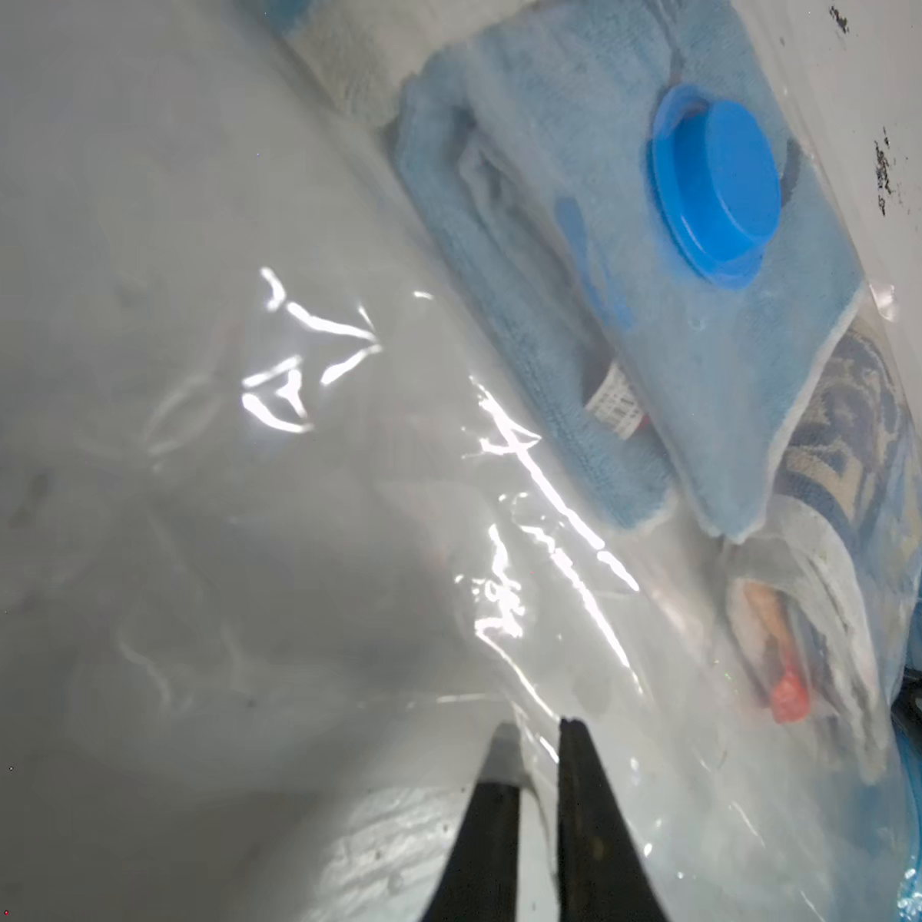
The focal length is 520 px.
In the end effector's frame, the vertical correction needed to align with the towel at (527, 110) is 10 cm up.
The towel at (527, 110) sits 12 cm from the gripper's fingertips.
